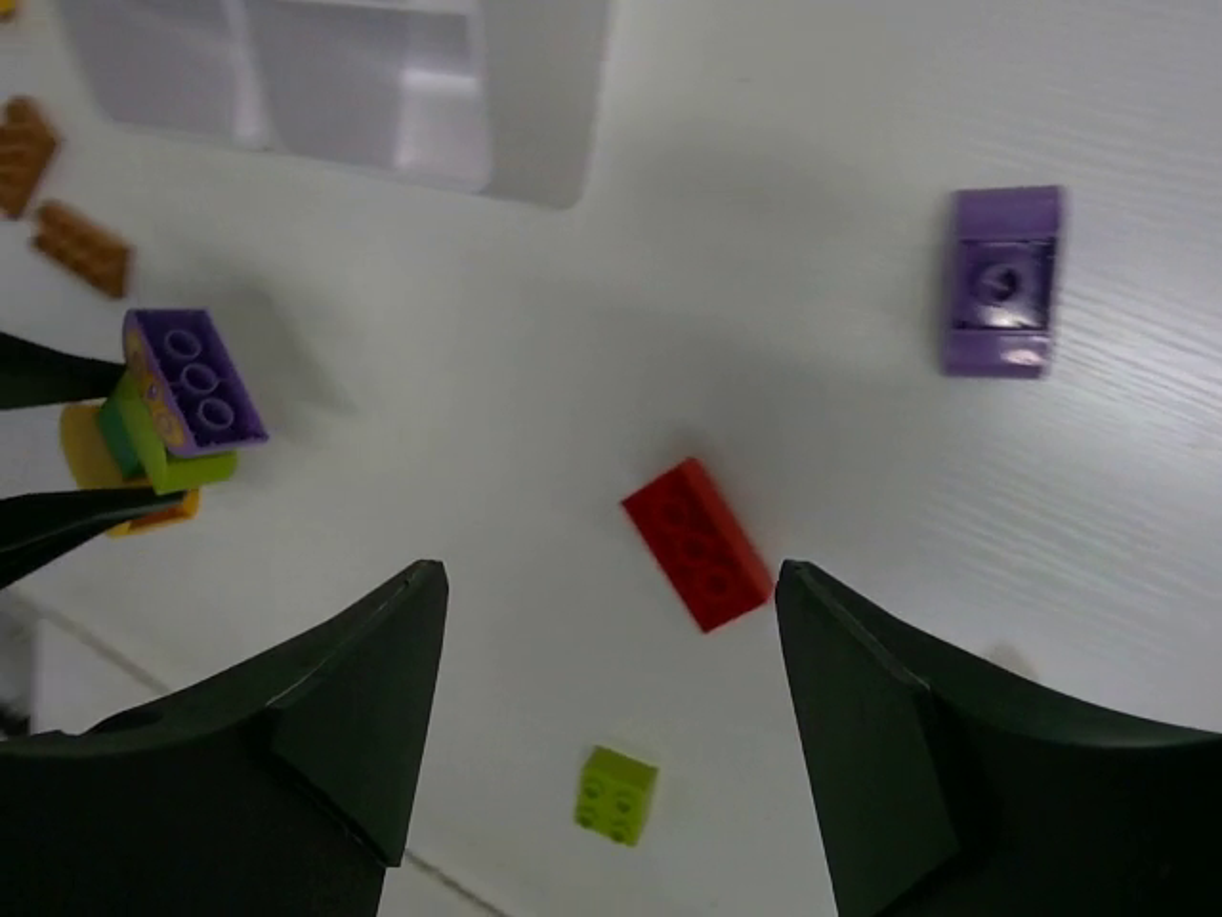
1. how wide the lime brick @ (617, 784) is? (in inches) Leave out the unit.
1.3
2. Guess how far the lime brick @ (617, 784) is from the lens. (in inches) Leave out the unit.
13.3
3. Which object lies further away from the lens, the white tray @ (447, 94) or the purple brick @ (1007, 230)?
white tray
